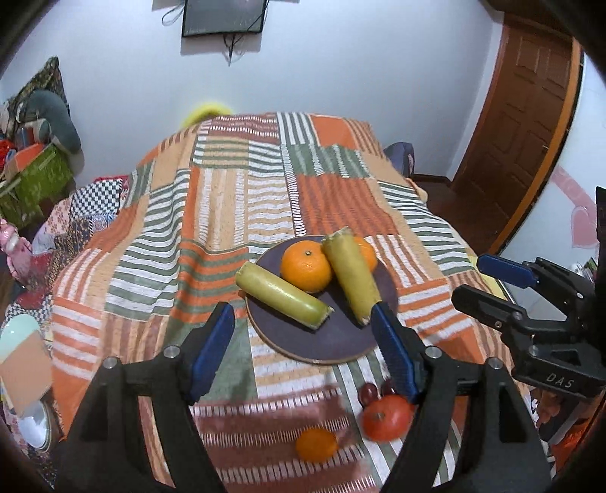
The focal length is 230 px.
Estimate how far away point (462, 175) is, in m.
1.770
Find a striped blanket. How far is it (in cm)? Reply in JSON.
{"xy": [230, 187], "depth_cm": 41.7}
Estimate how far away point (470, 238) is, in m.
1.472
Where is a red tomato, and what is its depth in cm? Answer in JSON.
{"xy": [388, 418], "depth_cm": 15.3}
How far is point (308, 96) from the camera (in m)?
1.155
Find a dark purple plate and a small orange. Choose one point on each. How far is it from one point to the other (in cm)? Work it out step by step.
Dark purple plate: pixel (339, 341), depth: about 24.9 cm
Small orange: pixel (303, 267), depth: about 26.8 cm
Gap across the image: about 9.4 cm
Depth gap = 26.8 - 24.9 = 1.9 cm
Distance = sqrt(gap across the image^2 + depth gap^2) = sqrt(9.4^2 + 1.9^2) = 9.6 cm
